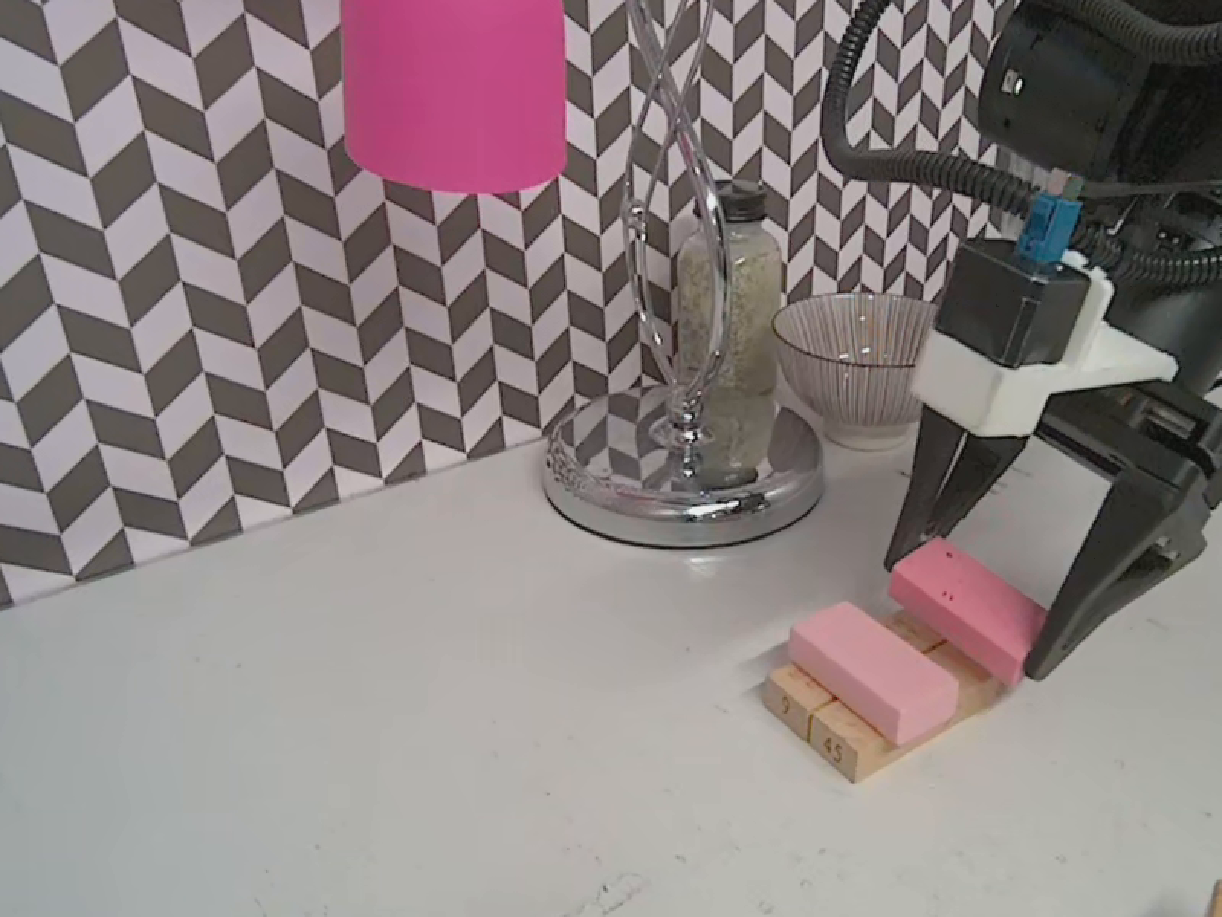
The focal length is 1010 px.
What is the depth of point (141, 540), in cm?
49.8
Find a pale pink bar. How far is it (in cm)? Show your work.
Location: (842, 645)
Edges: (809, 616), (943, 726)
Size in pixels = √((943 − 809)² + (726 − 616)²) = 173 px
True size ≈ 6.1 cm
Depth = focal length × true size / size in pixels = 1010 × 6.1 / 173 = 35.6 cm
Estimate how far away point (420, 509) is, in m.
0.517
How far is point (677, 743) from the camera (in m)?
0.375
